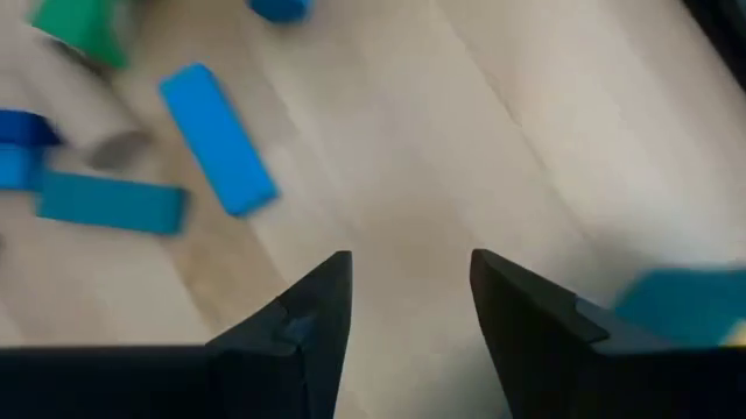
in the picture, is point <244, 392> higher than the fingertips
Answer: no
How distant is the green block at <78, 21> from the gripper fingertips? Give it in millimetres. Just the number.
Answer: 196
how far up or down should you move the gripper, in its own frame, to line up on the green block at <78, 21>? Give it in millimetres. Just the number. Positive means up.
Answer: 77
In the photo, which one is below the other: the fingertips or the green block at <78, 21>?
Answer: the fingertips
